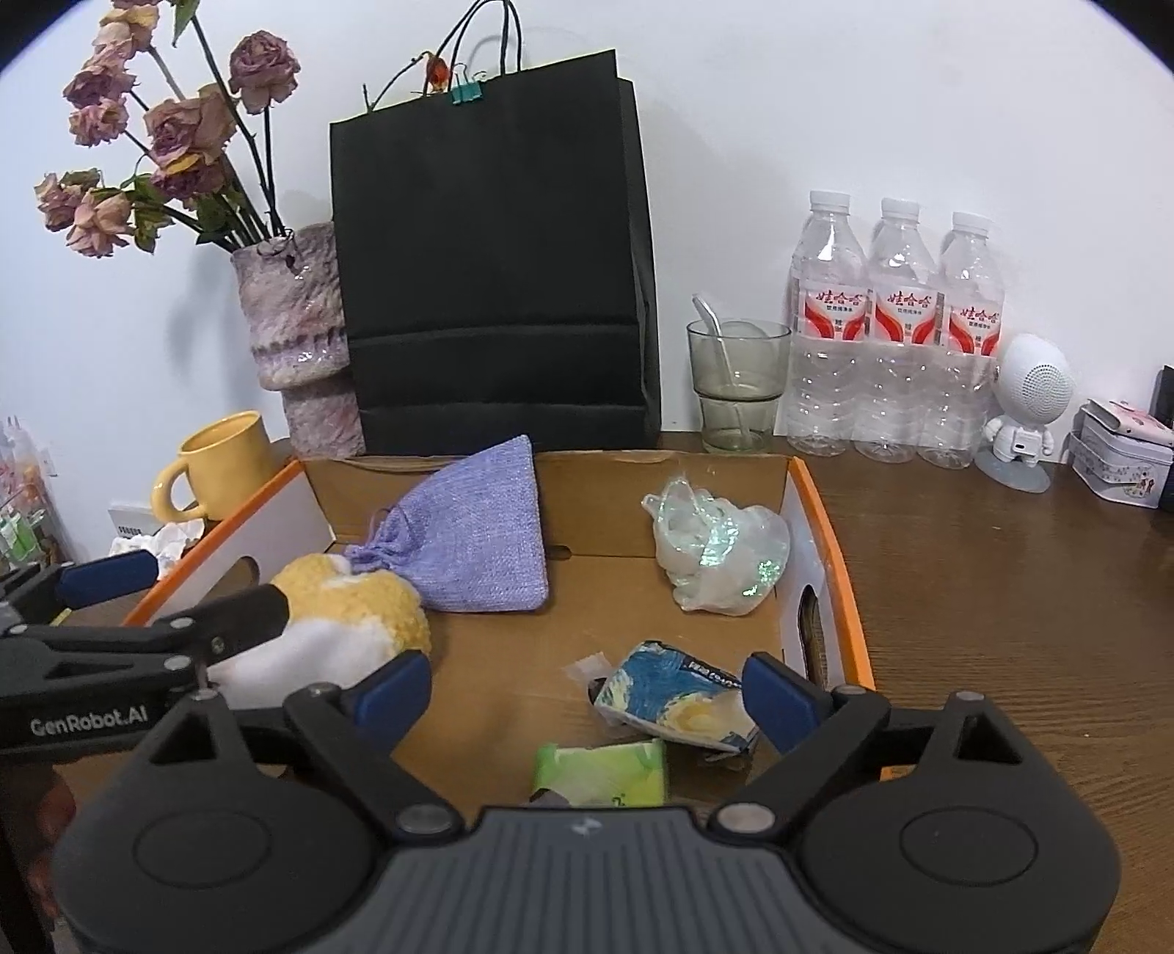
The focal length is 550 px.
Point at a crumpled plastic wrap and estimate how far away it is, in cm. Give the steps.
Pixel: (718, 551)
Edge pixels: (653, 531), (779, 579)
Size in the image = √((779 - 653)² + (579 - 531)²) = 135 px
Physical size ≈ 6.7 cm
Distance from the camera = focal length × physical size / size in the image = 550 × 6.7 / 135 = 27.3 cm
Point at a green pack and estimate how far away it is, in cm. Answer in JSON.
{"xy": [601, 771], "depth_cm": 19.3}
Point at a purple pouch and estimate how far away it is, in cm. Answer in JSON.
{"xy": [470, 544], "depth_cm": 30.0}
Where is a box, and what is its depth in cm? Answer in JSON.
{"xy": [822, 530], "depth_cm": 22.7}
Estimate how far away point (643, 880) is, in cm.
4.7
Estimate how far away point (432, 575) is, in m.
0.306
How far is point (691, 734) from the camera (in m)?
0.203
